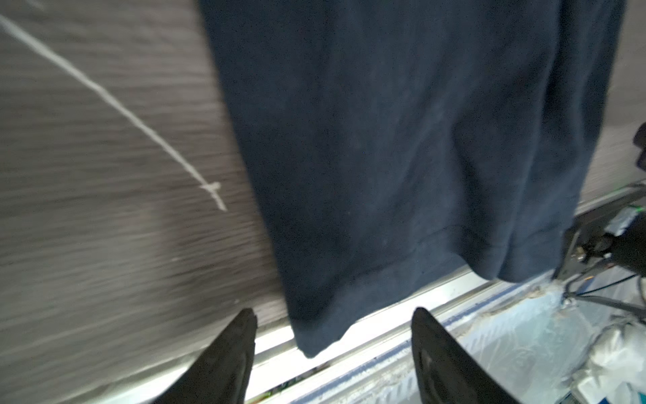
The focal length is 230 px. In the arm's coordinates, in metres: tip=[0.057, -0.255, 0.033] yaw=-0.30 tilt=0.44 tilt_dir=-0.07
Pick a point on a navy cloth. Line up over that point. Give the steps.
Navy cloth: at (416, 115)
Where the gripper would land: (306, 289)
Offset right in the image ~ 0.044 m
Offset up in the image ~ 0.077 m
Image right, in the arm's axes = (cos(yaw), sin(yaw)) = (cos(-0.30), sin(-0.30)) = (0.955, -0.296)
Image up, in the arm's axes = (-sin(yaw), cos(yaw)) = (0.296, 0.955)
Move = offset right * image right + offset up * image up = 0.044 * (0.955, -0.296) + 0.077 * (0.296, 0.955) = (0.065, 0.061) m
New position = tip + move = (0.057, -0.255) + (0.065, 0.061) = (0.122, -0.194) m
Length of the move = sqrt(0.065**2 + 0.061**2) = 0.089 m
Lined up already (within 0.02 m)? 0.089 >= 0.02, so no
